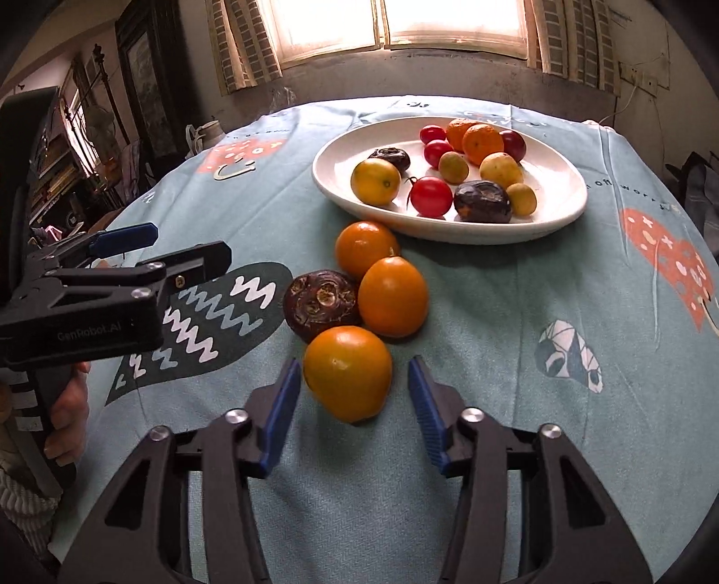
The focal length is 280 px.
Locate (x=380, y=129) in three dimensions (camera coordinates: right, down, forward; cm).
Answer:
(2.9, -19.9, 29.2)

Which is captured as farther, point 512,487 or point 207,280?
point 207,280

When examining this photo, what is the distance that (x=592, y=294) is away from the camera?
125 mm

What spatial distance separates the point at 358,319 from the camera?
14.2 cm

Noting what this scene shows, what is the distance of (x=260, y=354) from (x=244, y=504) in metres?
0.109

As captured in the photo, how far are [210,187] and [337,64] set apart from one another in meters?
0.970

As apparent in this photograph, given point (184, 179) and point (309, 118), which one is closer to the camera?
point (184, 179)

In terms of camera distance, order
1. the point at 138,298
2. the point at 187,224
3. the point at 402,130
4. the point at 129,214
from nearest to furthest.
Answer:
the point at 138,298
the point at 187,224
the point at 402,130
the point at 129,214

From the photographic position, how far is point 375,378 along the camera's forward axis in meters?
0.103

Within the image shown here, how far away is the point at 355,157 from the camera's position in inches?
10.75

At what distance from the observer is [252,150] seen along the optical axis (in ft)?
1.203

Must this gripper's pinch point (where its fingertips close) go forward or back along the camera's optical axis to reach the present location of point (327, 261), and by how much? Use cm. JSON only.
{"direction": "forward", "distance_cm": 5.9}

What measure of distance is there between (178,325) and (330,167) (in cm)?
19.2

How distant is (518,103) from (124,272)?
45.74 inches

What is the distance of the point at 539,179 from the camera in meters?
0.213

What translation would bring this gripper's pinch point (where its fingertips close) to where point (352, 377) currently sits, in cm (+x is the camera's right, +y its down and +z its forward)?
(-0.2, -0.4, -2.6)

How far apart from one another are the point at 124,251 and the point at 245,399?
144mm

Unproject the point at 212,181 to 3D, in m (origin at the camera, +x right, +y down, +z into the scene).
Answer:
(-0.198, -0.155, 0.322)

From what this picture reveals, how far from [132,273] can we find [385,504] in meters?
0.133

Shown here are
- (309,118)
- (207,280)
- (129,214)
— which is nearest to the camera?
(207,280)

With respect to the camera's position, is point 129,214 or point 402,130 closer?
point 402,130

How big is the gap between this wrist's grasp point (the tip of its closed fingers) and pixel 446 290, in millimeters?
68

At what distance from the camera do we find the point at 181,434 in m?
0.065

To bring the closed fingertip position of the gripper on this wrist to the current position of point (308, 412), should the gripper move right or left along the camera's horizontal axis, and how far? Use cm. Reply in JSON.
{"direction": "left", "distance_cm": 2.4}

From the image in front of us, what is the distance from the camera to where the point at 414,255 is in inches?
6.89

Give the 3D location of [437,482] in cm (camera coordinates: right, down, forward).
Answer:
(3.3, 7.7, 9.0)

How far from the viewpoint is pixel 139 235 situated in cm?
15.8
